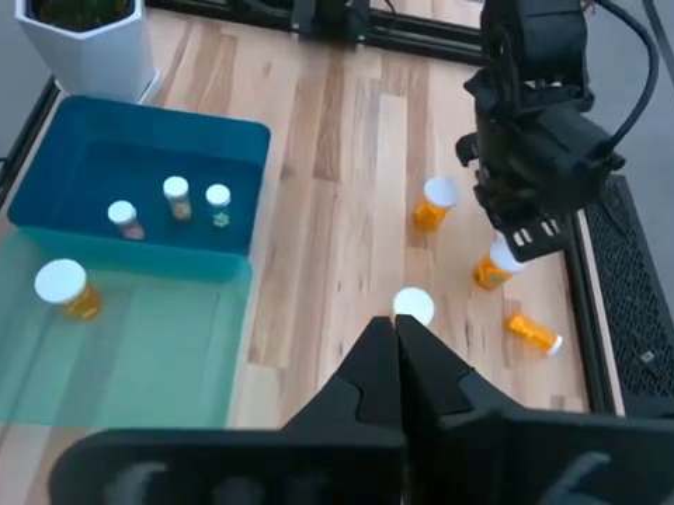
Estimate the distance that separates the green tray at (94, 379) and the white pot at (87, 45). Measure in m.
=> 0.369
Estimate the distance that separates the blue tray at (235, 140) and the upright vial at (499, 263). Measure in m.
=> 0.367
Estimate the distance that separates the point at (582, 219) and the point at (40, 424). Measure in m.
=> 0.712
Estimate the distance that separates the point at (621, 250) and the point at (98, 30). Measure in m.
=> 1.009
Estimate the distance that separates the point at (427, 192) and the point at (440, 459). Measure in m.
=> 0.527
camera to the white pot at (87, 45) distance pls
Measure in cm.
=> 51.3
